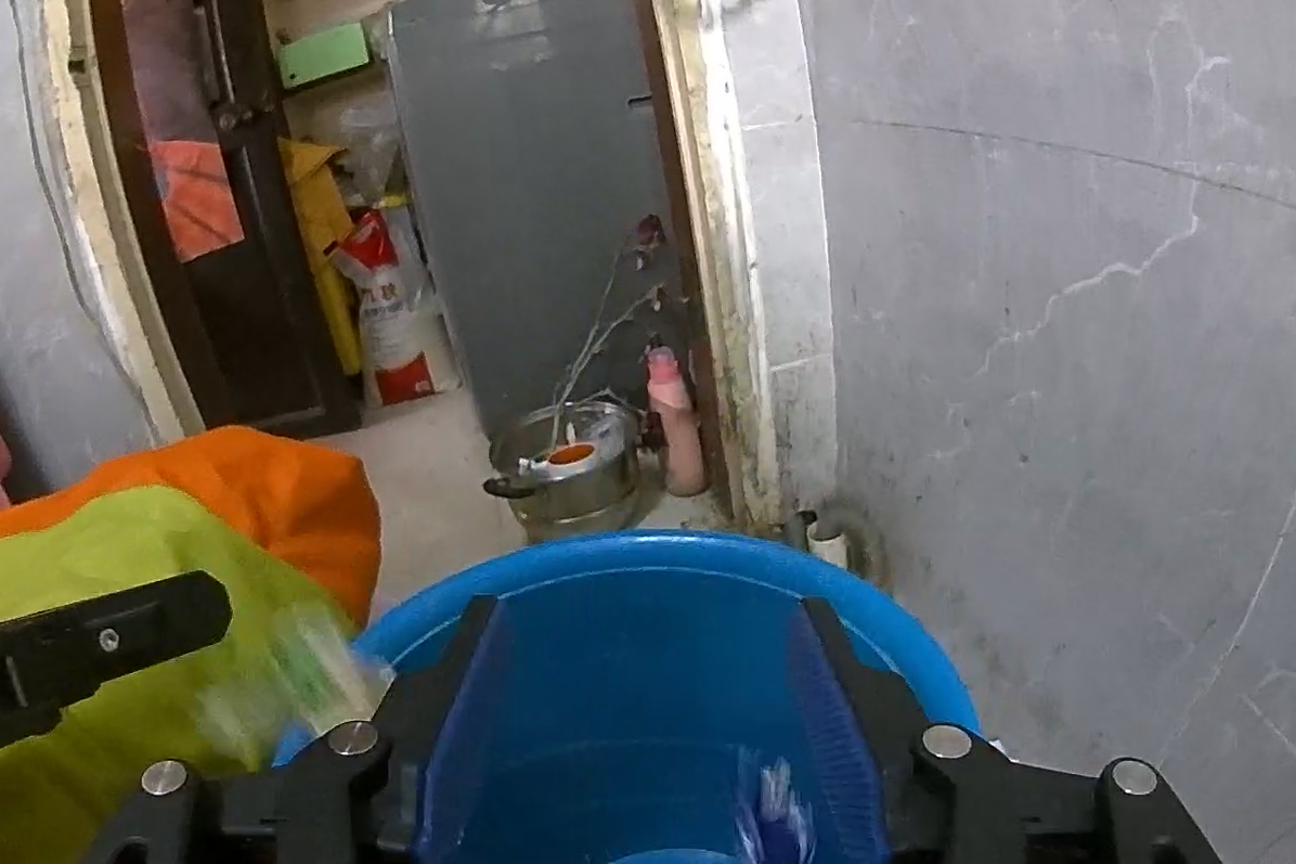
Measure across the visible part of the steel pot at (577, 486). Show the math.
Real size ≈ 22.8 cm
Opposite edges: (486, 483), (638, 459)
Apparent size = √((638 − 486)² + (483 − 459)²) = 154 px
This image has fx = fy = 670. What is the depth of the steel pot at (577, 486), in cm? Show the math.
Depth = focal length × real size / apparent size = 670 × 22.8 / 154 = 99.2 cm
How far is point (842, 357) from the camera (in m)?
0.799
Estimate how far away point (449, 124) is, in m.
0.927
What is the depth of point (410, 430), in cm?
147.7
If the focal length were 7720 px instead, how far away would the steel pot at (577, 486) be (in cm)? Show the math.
Depth = focal length × real size / apparent size = 7720 × 22.8 / 154 = 1143.0 cm
